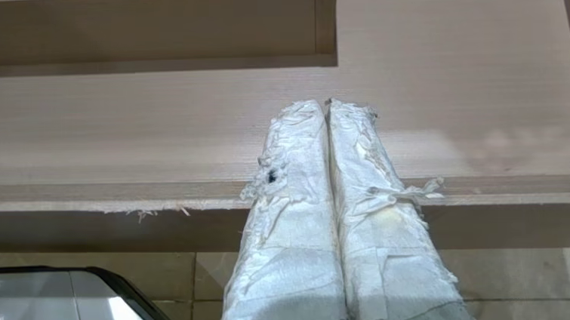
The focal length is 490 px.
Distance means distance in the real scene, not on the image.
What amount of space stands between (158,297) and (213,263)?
0.302 ft

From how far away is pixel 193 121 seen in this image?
0.505 meters

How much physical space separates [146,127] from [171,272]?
287 millimetres

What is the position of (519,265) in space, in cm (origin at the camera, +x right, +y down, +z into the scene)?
(32.8, 14.7, 68.8)

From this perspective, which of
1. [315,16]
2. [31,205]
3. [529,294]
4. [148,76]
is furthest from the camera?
[529,294]

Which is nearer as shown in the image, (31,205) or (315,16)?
(31,205)

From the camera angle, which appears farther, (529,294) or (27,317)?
(529,294)

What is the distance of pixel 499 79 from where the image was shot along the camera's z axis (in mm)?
497

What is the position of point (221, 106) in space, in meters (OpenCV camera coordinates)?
(-0.066, -0.057, 0.508)

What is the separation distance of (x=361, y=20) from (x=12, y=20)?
34.8cm

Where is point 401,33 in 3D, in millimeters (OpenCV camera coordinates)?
(124, -136, 519)

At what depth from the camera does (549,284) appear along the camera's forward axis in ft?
2.225

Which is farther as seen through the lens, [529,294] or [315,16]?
[529,294]

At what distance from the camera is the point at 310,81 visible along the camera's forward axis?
1.671 ft

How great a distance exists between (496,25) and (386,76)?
0.436 ft

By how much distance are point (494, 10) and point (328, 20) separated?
199 mm

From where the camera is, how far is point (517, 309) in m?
0.672

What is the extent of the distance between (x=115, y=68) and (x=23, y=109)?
0.109m

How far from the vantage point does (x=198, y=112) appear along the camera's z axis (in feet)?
1.667

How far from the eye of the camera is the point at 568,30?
0.508 metres

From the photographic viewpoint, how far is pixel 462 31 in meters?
0.515

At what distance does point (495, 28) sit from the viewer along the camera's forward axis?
51.4 cm

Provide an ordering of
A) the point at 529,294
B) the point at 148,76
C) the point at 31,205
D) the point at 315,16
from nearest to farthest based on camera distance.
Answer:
the point at 31,205, the point at 315,16, the point at 148,76, the point at 529,294
